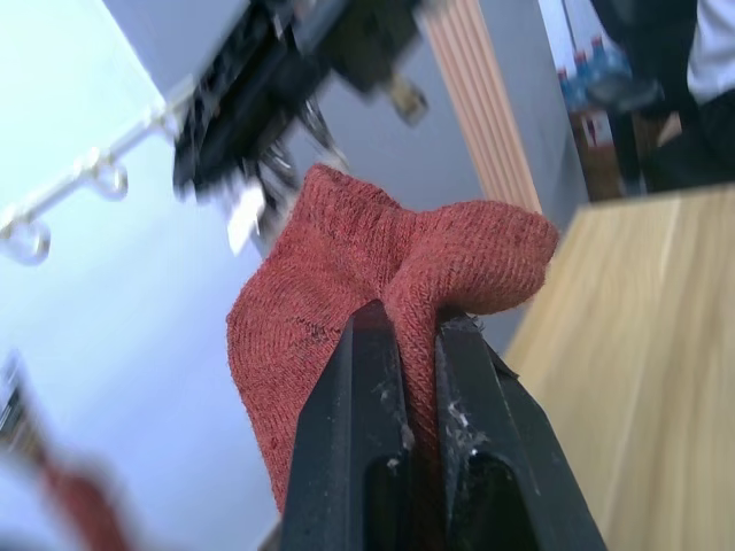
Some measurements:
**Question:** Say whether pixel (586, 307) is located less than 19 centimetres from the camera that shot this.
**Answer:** No.

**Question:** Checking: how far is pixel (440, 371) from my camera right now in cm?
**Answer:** Roughly 7 centimetres.

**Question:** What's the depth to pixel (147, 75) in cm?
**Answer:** I'd estimate 85 centimetres.

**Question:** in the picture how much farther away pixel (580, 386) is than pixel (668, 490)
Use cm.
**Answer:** Roughly 8 centimetres farther from the camera.

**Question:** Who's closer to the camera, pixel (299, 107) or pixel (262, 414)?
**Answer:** pixel (262, 414)

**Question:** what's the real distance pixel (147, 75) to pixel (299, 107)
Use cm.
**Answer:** approx 85 centimetres

